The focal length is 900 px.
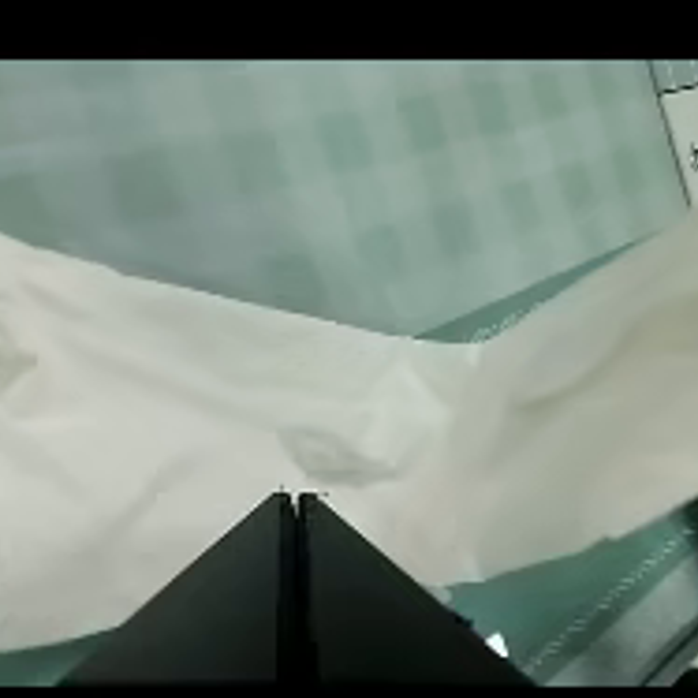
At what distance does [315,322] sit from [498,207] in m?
0.196

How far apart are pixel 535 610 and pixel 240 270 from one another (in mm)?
326

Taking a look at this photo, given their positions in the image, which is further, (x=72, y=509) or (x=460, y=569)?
(x=460, y=569)

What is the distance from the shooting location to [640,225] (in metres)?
0.780

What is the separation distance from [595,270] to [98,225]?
16.72 inches

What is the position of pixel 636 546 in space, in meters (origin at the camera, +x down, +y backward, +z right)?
(0.159, -0.723, 0.230)

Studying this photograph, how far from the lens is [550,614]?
2.122 ft

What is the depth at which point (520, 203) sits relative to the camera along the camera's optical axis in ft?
2.233

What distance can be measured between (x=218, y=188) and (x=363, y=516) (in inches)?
8.49

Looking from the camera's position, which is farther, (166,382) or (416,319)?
(416,319)

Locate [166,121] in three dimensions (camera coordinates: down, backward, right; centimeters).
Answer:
(-12.4, -49.1, -10.0)

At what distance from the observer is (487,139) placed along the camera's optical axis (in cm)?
66.3

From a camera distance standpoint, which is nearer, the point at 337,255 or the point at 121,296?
the point at 121,296

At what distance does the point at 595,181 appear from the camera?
2.445 ft

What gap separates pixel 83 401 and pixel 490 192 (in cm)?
34.8

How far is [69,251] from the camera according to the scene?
1.466ft

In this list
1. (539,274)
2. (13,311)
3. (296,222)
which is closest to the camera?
(13,311)

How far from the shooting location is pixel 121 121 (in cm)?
47.2

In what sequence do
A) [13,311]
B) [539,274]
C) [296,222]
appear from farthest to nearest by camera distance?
[539,274]
[296,222]
[13,311]

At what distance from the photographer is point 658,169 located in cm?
80.9

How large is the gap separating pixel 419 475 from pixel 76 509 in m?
0.234

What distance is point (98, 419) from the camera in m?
0.447

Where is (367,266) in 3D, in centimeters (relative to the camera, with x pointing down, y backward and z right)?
(-5.2, -57.6, 1.2)
